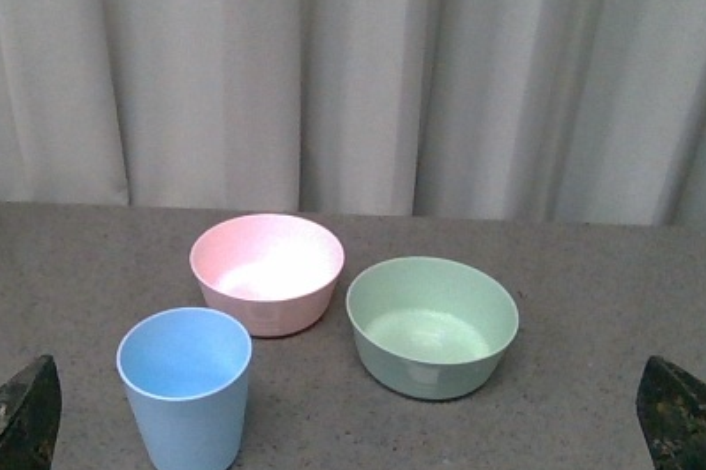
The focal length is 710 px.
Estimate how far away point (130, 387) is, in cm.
38.1
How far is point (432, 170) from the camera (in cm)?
71.2
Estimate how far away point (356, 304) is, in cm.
52.3
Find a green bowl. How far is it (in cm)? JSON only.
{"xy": [436, 322], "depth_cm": 54.7}
